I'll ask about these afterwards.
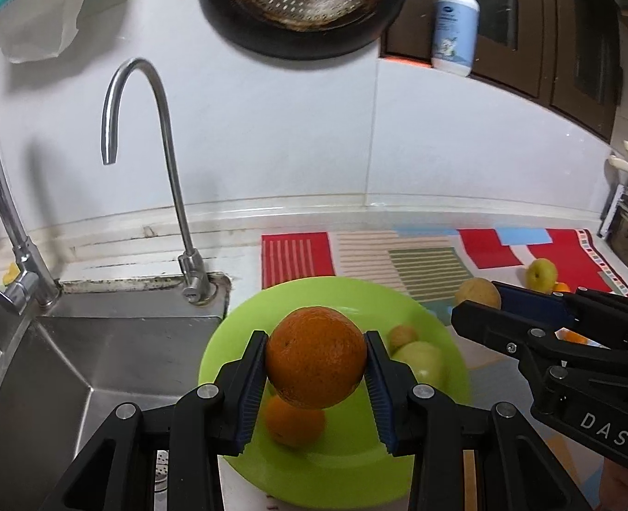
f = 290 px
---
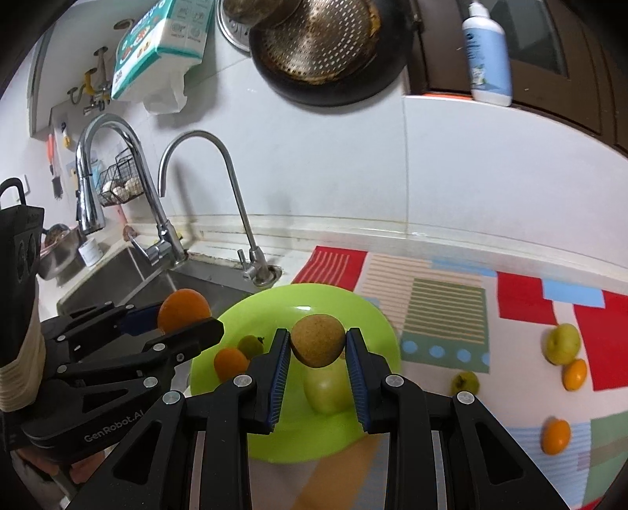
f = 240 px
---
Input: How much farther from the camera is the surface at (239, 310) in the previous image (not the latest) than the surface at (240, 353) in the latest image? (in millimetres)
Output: 34 mm
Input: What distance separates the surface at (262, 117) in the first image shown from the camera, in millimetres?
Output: 308 mm
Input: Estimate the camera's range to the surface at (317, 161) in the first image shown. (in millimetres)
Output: 353 mm
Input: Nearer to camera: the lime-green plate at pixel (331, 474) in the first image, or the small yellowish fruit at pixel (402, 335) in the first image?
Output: the lime-green plate
